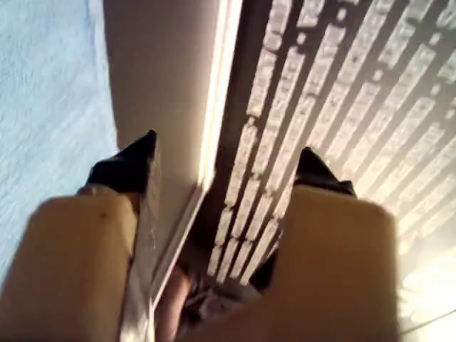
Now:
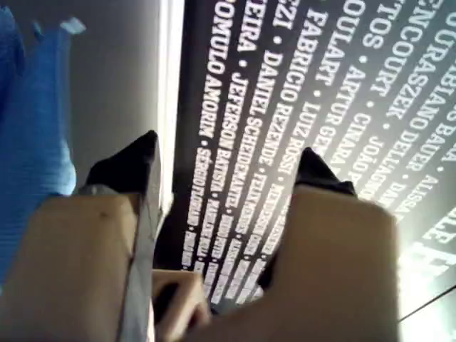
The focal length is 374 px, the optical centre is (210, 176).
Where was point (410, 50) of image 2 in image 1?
out of view
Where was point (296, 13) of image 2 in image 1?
out of view
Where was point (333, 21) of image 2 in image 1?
out of view
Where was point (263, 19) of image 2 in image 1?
out of view
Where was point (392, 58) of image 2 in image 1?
out of view
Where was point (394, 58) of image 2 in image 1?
out of view
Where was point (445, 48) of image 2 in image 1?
out of view
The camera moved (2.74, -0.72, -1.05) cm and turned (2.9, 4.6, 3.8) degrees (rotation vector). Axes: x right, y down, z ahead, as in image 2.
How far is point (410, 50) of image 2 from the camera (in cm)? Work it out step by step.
Match in image 1: out of view, so can't triangulate
Estimated depth ≈ 52.6 cm
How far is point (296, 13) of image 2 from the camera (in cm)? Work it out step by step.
Match in image 1: out of view, so can't triangulate
Estimated depth ≈ 52.4 cm
